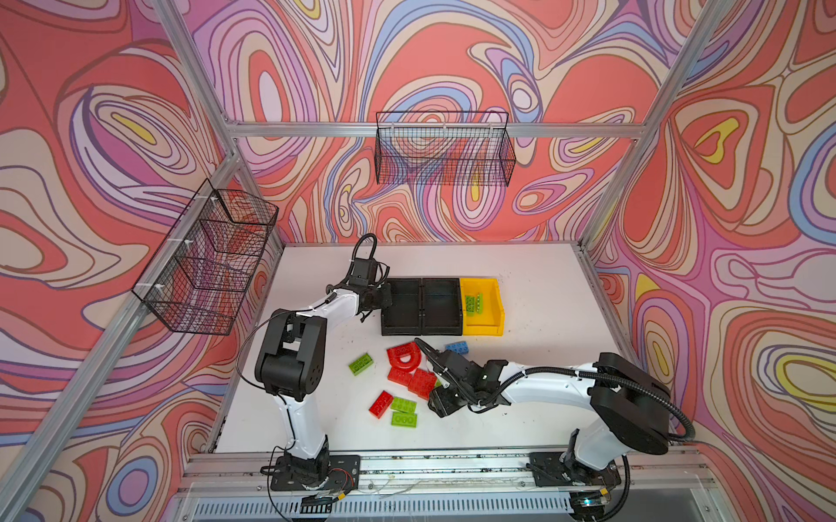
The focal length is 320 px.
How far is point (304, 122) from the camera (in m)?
0.924
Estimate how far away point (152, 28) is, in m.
0.701
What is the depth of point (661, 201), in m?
0.887
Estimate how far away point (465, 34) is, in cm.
78.6
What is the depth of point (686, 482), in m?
0.744
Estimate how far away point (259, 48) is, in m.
0.785
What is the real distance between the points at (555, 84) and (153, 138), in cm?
98.2
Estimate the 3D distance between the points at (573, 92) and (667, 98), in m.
0.243
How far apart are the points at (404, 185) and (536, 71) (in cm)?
50.1
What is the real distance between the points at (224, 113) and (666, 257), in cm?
127.4
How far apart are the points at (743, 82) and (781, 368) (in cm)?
57.8
